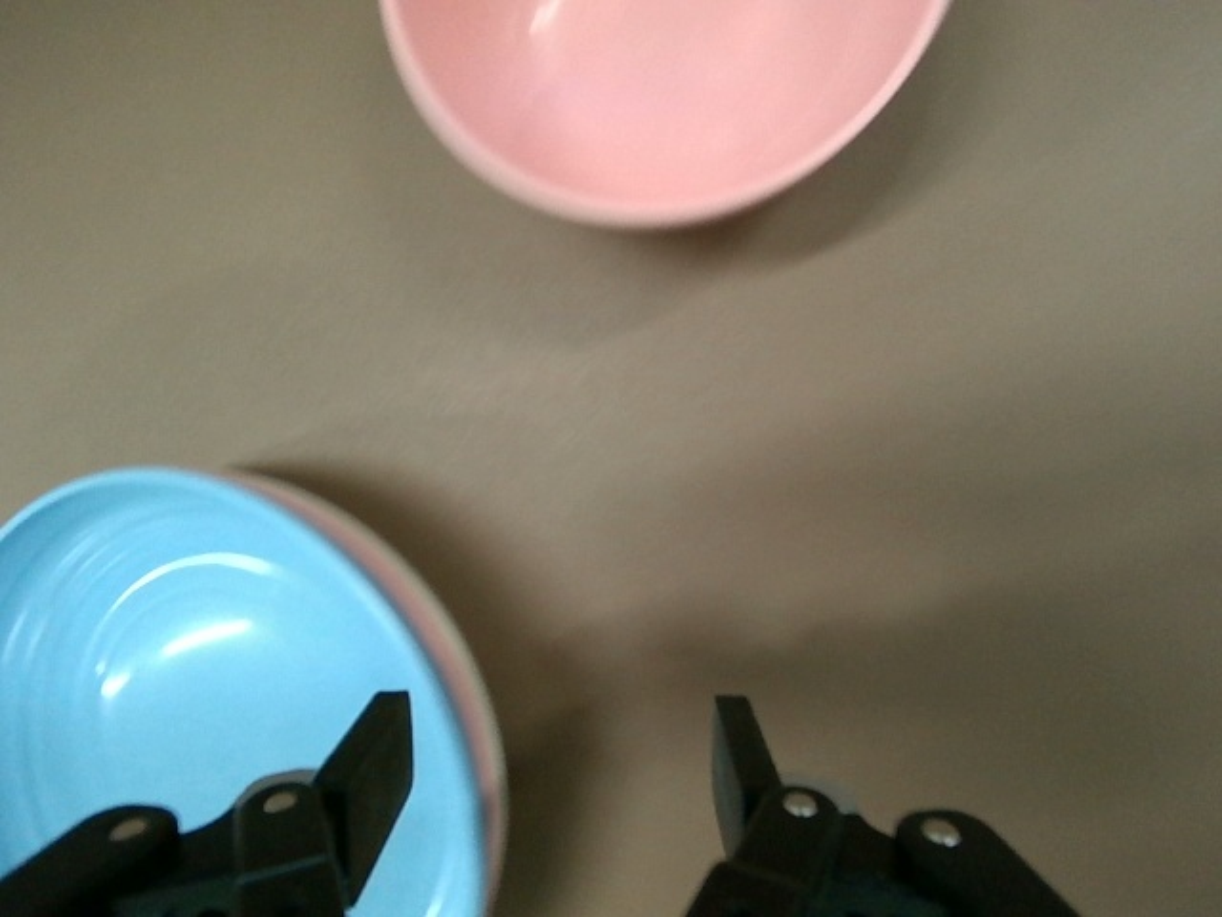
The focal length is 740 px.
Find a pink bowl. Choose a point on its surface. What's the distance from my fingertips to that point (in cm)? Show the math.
Where the fingertips would meet: at (567, 730), depth ≈ 16.4 cm
Pink bowl: at (669, 113), depth ≈ 21.6 cm
Ahead = object depth - fingertip depth = 21.6 - 16.4 = 5.2 cm
Right of the fingertips ≈ 2.6 cm
Down from the fingertips ≈ -16.2 cm
Total distance = √(ahead² + right² + down²) = √(5.2² + 2.6² + (-16.2)²) = 17.2 cm
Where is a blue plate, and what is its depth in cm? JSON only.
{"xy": [193, 644], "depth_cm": 24.0}
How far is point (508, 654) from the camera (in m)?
0.24
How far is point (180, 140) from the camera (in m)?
0.25
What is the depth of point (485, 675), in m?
0.24
